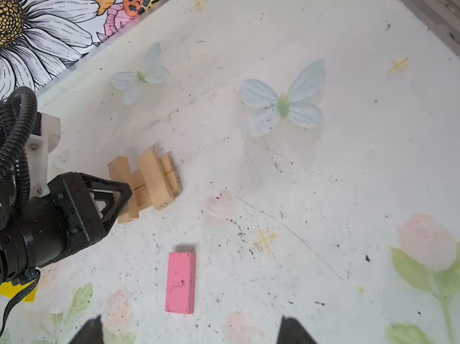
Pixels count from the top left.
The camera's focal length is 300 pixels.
**Question:** Check whether the pink block seen at (182, 261) sits less than 40 cm away from the jaw tips.
**Answer:** yes

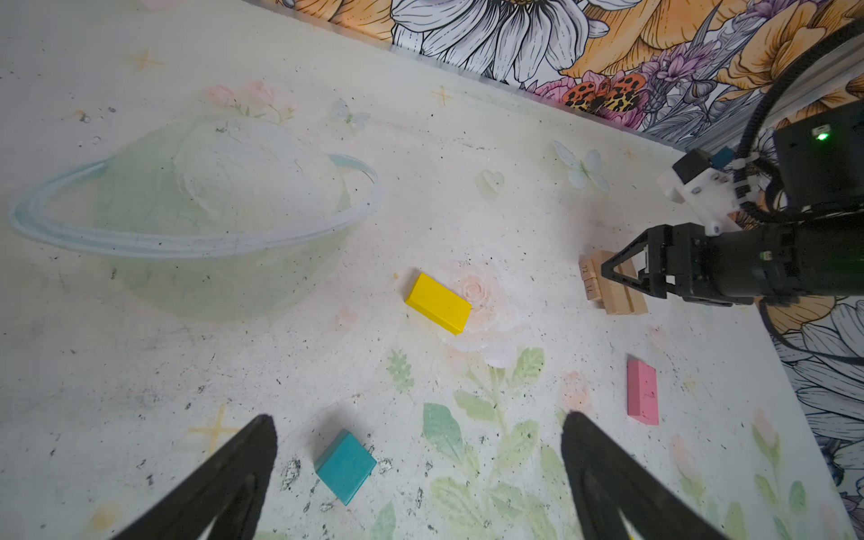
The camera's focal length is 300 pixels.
**Question:** Check whether the pink bar seen at (643, 409) sits less than 50 cm away from the jaw tips.
**Answer:** yes

